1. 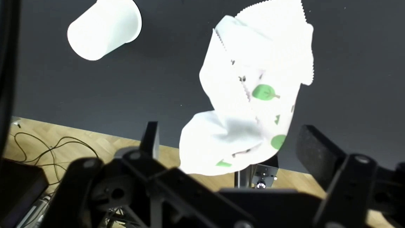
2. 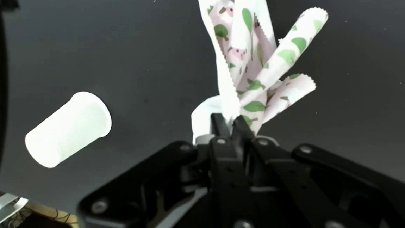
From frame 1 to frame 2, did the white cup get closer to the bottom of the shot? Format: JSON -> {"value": "yes"}
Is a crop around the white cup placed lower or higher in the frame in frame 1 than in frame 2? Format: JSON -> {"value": "higher"}
